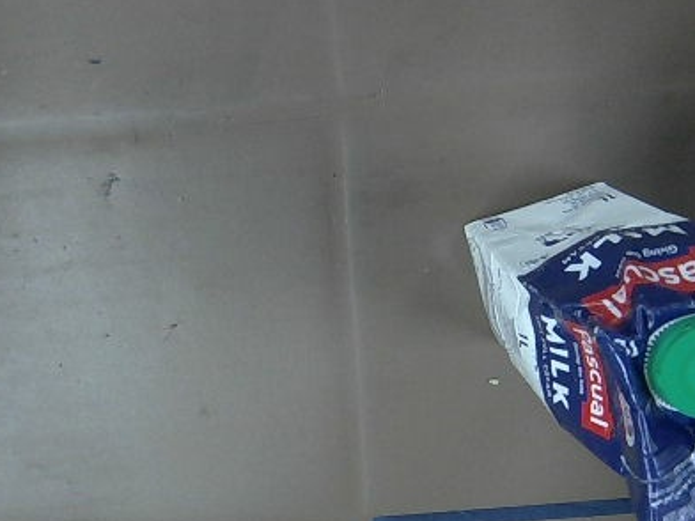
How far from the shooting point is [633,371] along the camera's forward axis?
0.854ft

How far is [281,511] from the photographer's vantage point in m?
0.465

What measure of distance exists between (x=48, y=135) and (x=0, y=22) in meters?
0.058

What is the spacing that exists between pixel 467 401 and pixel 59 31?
0.943 ft

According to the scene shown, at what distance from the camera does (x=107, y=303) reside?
433 mm

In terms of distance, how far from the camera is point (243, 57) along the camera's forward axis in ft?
1.343

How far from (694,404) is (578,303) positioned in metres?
0.050

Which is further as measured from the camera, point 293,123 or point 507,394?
point 507,394

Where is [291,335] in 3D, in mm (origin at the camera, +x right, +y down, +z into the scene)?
(-30, 41, 442)

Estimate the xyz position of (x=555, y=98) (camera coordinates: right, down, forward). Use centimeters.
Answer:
(10.4, -8.1, 42.3)

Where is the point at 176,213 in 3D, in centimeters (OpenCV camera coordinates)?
(-8.9, -2.4, 42.4)

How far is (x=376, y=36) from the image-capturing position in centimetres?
41.1

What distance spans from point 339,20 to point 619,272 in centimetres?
19.6

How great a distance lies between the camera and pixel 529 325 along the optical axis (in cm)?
33.7

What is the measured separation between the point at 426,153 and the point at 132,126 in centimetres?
15.0

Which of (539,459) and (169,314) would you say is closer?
(169,314)

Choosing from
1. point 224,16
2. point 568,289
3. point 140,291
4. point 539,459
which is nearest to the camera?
point 568,289

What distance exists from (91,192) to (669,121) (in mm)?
296

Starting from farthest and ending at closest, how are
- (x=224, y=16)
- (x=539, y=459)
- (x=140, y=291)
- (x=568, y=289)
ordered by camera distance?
(x=539, y=459) > (x=140, y=291) > (x=224, y=16) > (x=568, y=289)

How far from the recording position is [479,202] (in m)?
0.433

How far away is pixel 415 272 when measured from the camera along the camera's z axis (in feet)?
1.440

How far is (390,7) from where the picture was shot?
0.408m

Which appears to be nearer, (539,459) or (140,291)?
(140,291)
